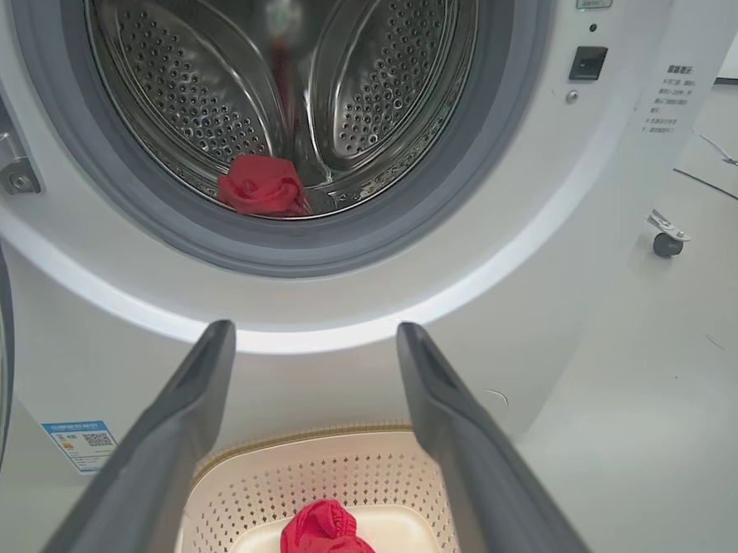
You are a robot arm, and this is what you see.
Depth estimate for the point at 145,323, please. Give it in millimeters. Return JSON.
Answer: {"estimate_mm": 316}
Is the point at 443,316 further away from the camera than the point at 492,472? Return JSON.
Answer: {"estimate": true}
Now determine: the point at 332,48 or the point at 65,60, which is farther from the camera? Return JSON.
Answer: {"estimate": "point at 332,48"}
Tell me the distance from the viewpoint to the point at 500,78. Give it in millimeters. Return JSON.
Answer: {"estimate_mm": 278}
